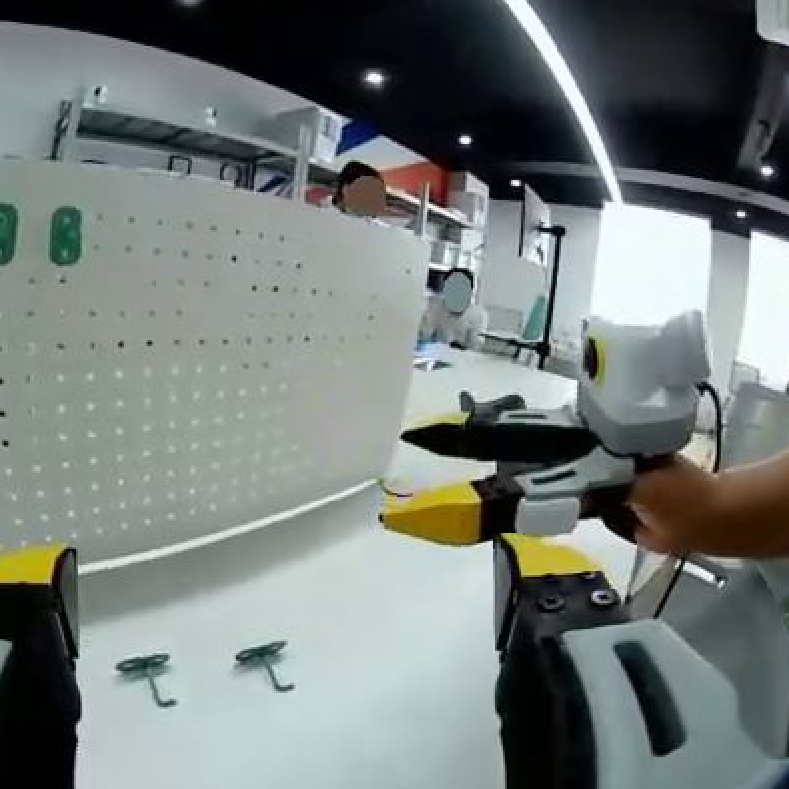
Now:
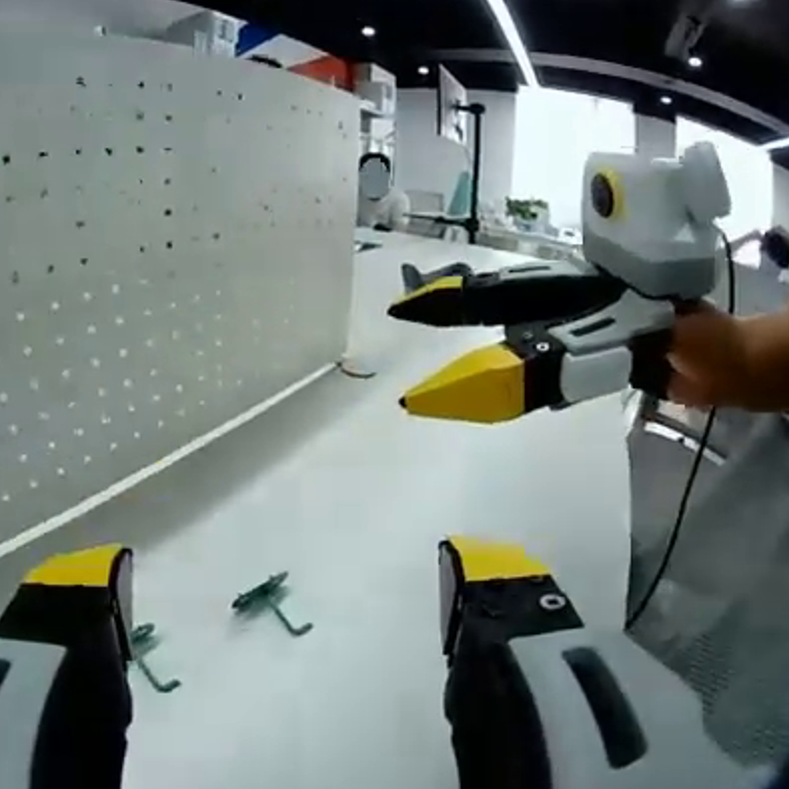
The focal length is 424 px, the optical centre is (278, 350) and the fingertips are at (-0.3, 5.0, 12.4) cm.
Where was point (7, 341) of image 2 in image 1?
[102, 419]
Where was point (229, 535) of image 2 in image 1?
[249, 606]
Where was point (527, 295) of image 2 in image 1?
[518, 438]
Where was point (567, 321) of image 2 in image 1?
[537, 468]
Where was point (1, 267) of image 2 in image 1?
[107, 362]
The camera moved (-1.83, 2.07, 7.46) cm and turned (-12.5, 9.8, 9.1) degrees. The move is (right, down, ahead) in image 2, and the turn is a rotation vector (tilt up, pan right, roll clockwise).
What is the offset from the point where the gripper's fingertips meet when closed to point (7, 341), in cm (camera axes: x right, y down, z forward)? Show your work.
Match in image 1: (102, 419)
Lens distortion: too large to triangulate
Depth ≈ 23.9 cm
Right of the camera ≈ -17.9 cm
Down from the camera ≈ -0.6 cm
From the fingertips = (right, down, depth) - fingertips = (-17.9, -0.6, 23.9) - (-0.3, 5.0, 12.4) = (-17.6, -5.6, 11.5) cm
Between the fingers? no
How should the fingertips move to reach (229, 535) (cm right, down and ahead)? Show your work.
Match in image 1: (249, 606)
Lens distortion: too large to triangulate
Depth ≈ 30.8 cm
Right of the camera ≈ -3.8 cm
Down from the camera ≈ 14.5 cm
From the fingertips = (right, down, depth) - fingertips = (-3.8, 14.5, 30.8) - (-0.3, 5.0, 12.4) = (-3.5, 9.5, 18.4) cm
Between the fingers? no
